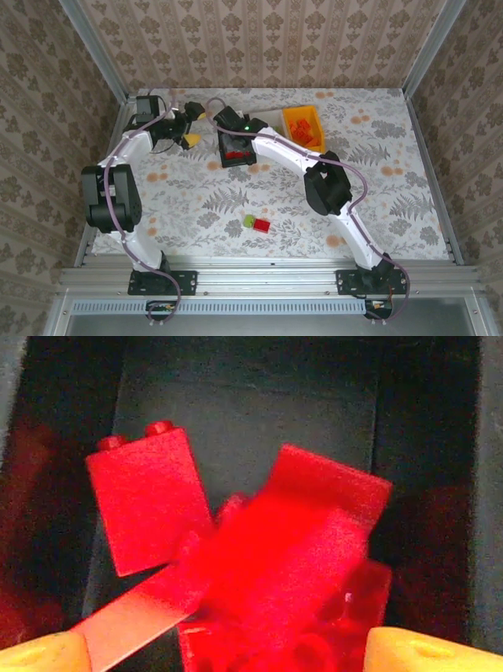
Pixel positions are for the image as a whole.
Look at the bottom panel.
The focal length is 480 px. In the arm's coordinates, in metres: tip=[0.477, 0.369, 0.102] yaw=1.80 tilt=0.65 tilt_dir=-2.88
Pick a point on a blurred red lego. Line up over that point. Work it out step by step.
Blurred red lego: pixel (299, 556)
Where the gripper would land: (230, 633)
Gap right in the picture ≈ 0.019 m
Gap up in the picture ≈ 0.018 m
Picture right, in the arm's axes = (cos(yaw), sin(yaw)) = (cos(1.80), sin(1.80)) = (-0.227, 0.974)
Picture up, in the arm's axes = (-sin(yaw), cos(yaw)) = (-0.974, -0.227)
Move = gap right × picture right + gap up × picture up = 0.019 × (-0.227, 0.974) + 0.018 × (-0.974, -0.227) = (-0.022, 0.014) m
Target = tip + move = (0.477, 0.369) + (-0.022, 0.014) = (0.455, 0.383) m
Length of the move = √((-0.022)² + 0.014²) = 0.026 m
Lined up to begin with (within 0.02 m)? 0.026 ≥ 0.02, so no
